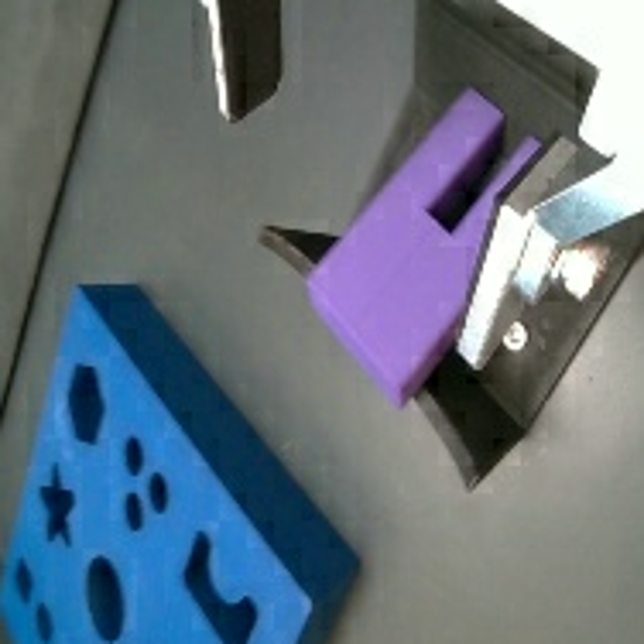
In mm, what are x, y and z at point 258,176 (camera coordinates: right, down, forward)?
(-40, -69, 335)

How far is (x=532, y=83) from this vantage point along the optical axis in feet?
0.692

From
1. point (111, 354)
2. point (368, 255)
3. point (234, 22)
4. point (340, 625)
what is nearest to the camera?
point (234, 22)

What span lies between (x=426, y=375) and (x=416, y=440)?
78mm

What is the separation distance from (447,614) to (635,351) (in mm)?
133

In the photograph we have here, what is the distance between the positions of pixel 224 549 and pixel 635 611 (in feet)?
0.645

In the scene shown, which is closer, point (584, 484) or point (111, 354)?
point (584, 484)

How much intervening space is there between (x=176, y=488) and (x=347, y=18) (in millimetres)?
223

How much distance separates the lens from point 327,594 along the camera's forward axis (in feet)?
0.897

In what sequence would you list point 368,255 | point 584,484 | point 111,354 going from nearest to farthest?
point 368,255 → point 584,484 → point 111,354

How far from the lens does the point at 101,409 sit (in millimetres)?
387

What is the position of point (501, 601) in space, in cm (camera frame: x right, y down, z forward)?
(8.7, 10.1, 26.0)

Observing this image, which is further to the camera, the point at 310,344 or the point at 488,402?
the point at 310,344

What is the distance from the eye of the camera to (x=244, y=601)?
0.321m

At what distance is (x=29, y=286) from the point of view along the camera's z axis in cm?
47.5

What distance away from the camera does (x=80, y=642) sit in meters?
0.370

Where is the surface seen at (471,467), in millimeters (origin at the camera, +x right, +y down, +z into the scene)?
(53, 39, 193)

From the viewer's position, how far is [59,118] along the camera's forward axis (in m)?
0.425

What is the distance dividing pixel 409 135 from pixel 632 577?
7.13 inches

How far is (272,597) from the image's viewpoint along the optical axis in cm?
27.4

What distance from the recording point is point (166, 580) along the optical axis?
319 millimetres

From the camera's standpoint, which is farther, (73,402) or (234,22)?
(73,402)

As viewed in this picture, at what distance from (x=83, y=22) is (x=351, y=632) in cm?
37.5
